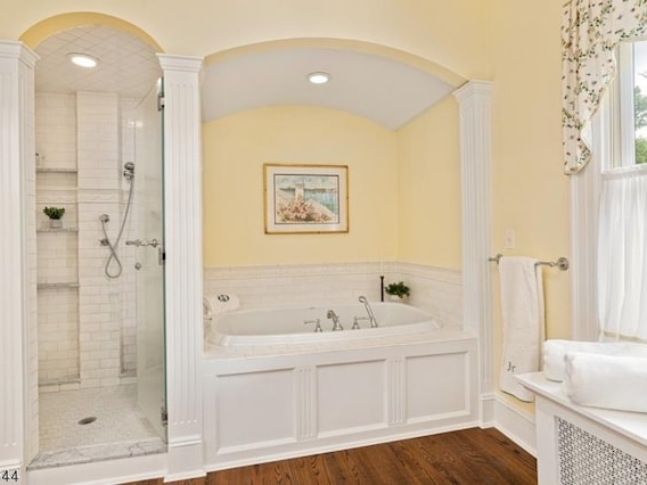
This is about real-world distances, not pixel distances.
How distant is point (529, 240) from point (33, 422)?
293 centimetres

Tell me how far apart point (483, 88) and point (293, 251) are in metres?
2.04

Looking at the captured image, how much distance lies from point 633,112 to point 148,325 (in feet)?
9.40

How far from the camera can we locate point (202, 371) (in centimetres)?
222

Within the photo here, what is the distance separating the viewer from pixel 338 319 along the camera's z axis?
12.0 ft

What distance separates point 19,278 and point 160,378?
0.89 m

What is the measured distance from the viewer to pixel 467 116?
9.12 ft

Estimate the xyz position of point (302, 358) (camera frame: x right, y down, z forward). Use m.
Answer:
(-0.12, 0.67, 2.35)

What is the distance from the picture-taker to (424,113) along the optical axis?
136 inches

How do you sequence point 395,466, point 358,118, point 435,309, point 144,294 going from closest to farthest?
point 395,466 → point 144,294 → point 435,309 → point 358,118

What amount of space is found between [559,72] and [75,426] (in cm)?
352

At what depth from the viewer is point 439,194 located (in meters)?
3.27

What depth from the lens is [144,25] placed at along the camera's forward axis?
2155 millimetres

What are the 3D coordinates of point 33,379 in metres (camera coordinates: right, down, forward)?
(-1.53, 0.73, 2.14)

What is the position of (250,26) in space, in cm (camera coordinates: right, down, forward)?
(-42, -124, 232)

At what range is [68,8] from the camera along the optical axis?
2047 mm

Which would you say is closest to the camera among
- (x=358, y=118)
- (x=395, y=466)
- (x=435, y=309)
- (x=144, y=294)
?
(x=395, y=466)

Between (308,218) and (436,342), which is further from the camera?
(308,218)

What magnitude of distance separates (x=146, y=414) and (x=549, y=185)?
2.84 meters

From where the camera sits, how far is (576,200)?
208 cm

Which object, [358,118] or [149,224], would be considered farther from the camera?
[358,118]

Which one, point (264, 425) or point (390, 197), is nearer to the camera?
point (264, 425)

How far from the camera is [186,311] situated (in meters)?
2.21
